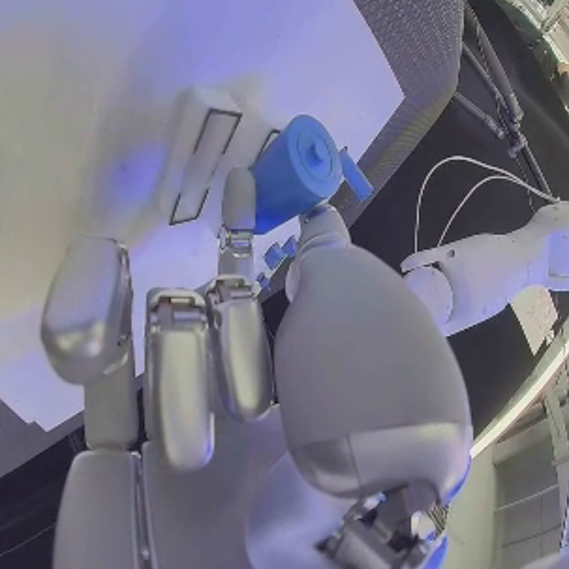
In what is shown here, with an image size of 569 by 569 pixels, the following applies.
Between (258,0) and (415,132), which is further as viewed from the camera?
(415,132)

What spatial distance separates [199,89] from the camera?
8.7 cm

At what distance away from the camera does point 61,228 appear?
0.080 m

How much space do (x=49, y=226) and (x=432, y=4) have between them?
0.289 metres

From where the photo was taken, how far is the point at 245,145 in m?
0.114

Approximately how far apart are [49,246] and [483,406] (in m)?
1.375

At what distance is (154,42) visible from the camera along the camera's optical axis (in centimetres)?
6.0

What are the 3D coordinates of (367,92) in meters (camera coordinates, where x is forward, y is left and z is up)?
(0.190, -0.074, 0.133)

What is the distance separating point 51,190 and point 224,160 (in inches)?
3.06

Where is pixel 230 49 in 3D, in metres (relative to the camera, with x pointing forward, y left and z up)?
(0.083, 0.021, 0.075)

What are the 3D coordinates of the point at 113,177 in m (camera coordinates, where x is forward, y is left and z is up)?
(0.086, 0.071, 0.035)

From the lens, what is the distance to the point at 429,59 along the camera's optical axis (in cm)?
22.5

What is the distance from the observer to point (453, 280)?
1.060ft

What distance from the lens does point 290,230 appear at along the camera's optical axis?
0.299m

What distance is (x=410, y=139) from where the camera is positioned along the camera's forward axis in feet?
1.551

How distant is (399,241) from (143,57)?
2.616 feet

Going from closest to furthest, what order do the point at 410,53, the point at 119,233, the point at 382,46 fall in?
the point at 119,233, the point at 382,46, the point at 410,53

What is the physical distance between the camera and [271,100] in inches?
4.83

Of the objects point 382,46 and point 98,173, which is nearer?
point 98,173

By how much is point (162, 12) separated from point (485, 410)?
1.382 metres

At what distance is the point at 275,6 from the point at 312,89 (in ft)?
0.209

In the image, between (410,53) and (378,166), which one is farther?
(378,166)

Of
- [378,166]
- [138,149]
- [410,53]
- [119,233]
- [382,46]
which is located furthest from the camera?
[378,166]
